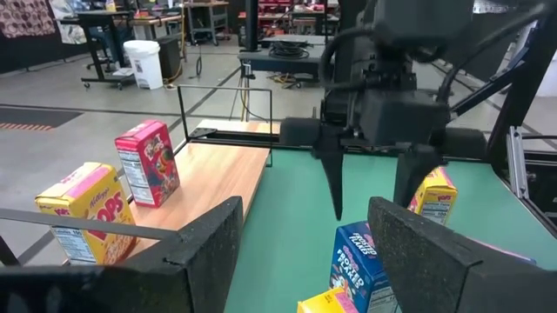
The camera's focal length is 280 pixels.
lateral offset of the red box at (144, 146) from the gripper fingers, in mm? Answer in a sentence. The off-center distance of the red box at (144, 146) from the gripper centerline is 211 millimetres left.
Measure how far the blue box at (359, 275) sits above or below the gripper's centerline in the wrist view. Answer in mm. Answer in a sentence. In the eye-in-hand camera, the up/down gap between the gripper's aim and the blue box at (359, 275) is 151 millimetres down.
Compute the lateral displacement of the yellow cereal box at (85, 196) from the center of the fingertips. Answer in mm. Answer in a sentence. Measured left/right from the fingertips, the yellow cereal box at (85, 196) sits 218 millimetres left.
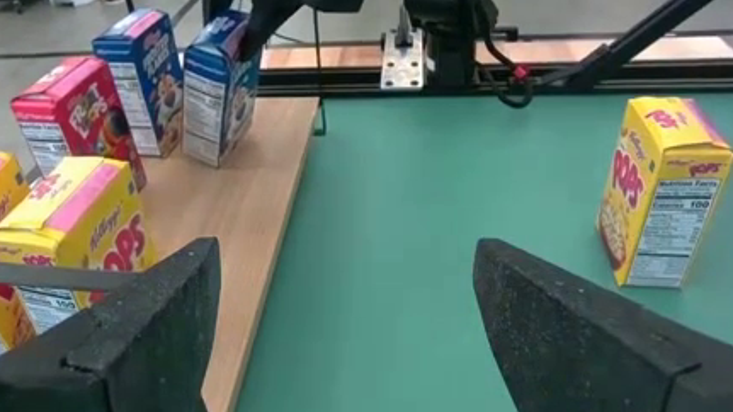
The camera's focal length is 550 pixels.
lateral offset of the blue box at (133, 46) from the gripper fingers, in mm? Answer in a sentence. The off-center distance of the blue box at (133, 46) from the gripper centerline is 155 millimetres left.
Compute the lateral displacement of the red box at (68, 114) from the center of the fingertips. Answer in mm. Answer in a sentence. Measured left/right from the fingertips, the red box at (68, 114) sits 178 millimetres left.
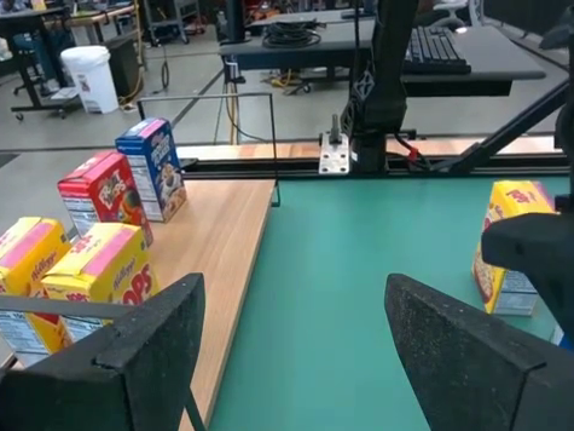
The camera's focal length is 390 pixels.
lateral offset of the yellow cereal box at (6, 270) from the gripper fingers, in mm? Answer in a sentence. The off-center distance of the yellow cereal box at (6, 270) from the gripper centerline is 194 millimetres left.
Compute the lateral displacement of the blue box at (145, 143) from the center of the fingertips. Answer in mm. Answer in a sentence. Measured left/right from the fingertips, the blue box at (145, 143) sits 152 millimetres left.
